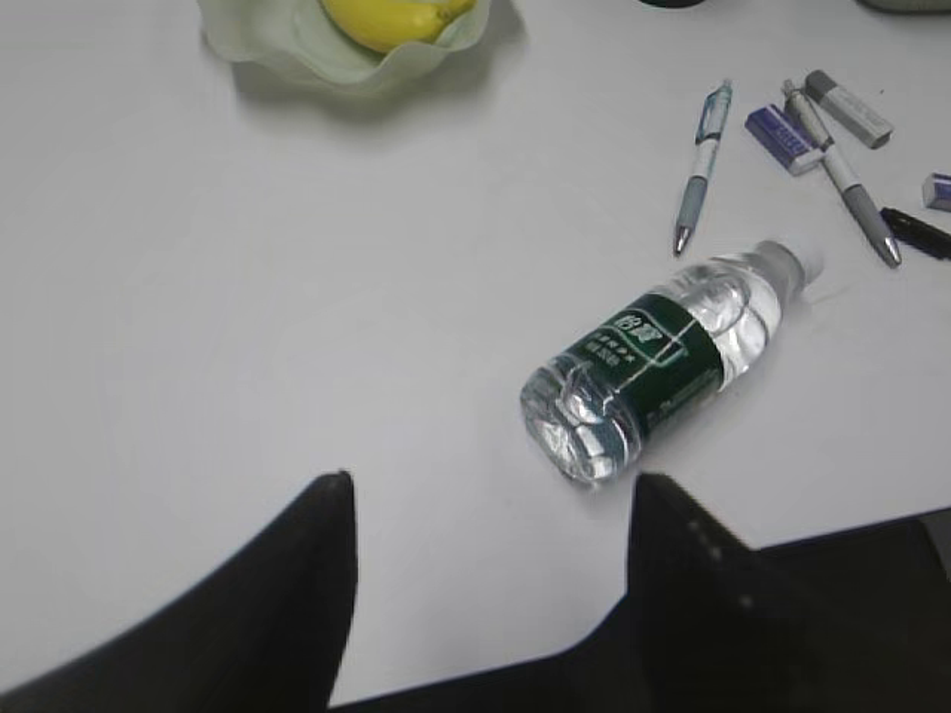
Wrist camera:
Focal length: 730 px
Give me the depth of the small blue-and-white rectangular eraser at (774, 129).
About 17.9 in.
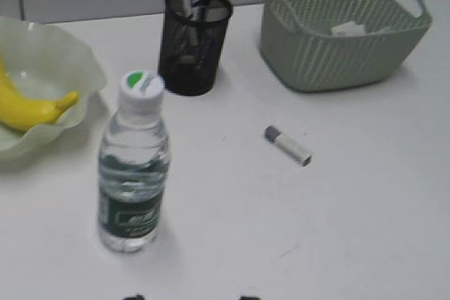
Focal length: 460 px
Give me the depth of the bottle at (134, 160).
About 13.4 in.
